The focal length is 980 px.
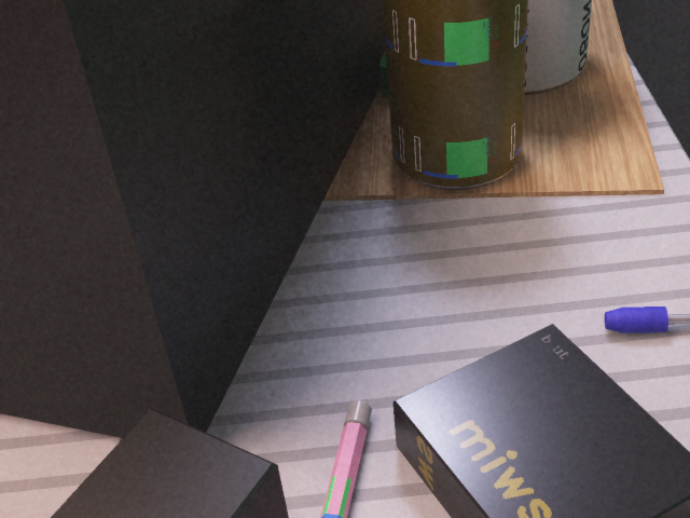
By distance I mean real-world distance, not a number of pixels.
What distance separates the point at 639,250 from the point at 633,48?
1.987 metres

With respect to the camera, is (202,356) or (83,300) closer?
(83,300)

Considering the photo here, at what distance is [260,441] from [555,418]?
11.3cm

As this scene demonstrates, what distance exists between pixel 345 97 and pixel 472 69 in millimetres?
86

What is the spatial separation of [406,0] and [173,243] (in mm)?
164

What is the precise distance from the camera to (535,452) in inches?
12.97

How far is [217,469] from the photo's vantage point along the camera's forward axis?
305 mm

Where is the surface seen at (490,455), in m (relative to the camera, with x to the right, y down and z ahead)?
(0.049, 0.066, 0.330)

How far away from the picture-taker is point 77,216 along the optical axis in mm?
304

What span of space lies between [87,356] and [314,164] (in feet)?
0.521

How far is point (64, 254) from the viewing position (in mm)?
318

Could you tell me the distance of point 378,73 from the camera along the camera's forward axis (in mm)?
555

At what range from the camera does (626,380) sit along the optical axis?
38.5cm

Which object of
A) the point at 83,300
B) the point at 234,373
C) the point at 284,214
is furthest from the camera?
the point at 284,214

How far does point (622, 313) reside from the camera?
1.307 feet

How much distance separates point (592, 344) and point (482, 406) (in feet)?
0.255

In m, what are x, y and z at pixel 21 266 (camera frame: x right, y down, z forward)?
(-0.109, 0.002, 0.328)

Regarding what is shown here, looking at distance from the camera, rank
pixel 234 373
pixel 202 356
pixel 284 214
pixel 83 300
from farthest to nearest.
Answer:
pixel 284 214 → pixel 234 373 → pixel 202 356 → pixel 83 300

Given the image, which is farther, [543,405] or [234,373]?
[234,373]

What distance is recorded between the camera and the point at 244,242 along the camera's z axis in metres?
0.392

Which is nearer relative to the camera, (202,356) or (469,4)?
(202,356)

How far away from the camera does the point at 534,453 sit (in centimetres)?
32.9

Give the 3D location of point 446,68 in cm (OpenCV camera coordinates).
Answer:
(4.5, -8.5, 43.4)
